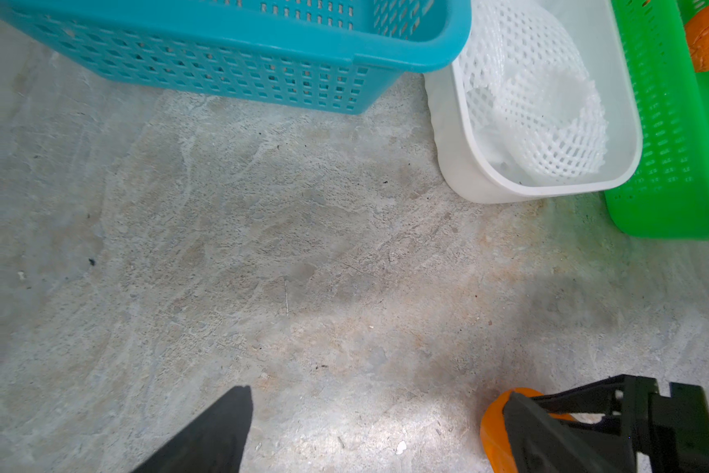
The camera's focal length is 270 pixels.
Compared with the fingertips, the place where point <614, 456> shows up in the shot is lower.
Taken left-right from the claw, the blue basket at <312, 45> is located 0.030 m left.
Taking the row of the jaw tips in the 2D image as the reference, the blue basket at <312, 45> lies above it.
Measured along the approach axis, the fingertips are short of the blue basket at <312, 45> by 0.081 m.
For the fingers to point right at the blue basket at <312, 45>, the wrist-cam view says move up.
